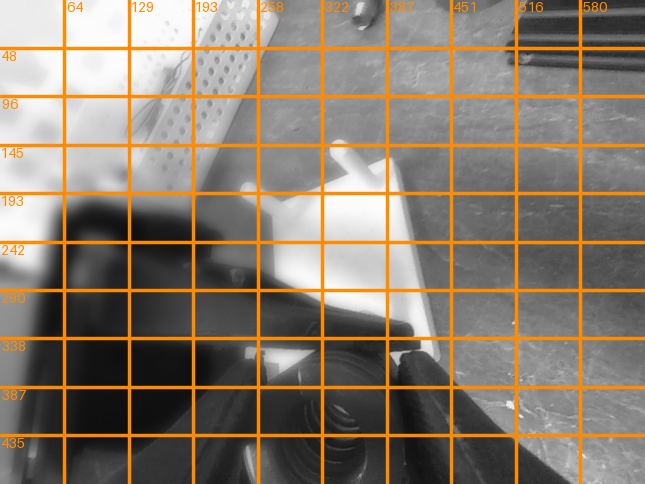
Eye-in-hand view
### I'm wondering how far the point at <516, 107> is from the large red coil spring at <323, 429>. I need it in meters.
0.283

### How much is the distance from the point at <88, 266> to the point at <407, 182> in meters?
0.254

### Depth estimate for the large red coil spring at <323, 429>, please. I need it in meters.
0.100

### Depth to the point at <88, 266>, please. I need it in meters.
0.117

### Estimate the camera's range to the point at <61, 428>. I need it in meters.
0.112

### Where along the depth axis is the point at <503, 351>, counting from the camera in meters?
0.245

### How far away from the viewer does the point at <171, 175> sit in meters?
0.428

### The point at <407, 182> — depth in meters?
0.320

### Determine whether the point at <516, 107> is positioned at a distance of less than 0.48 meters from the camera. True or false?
True

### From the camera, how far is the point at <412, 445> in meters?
0.081

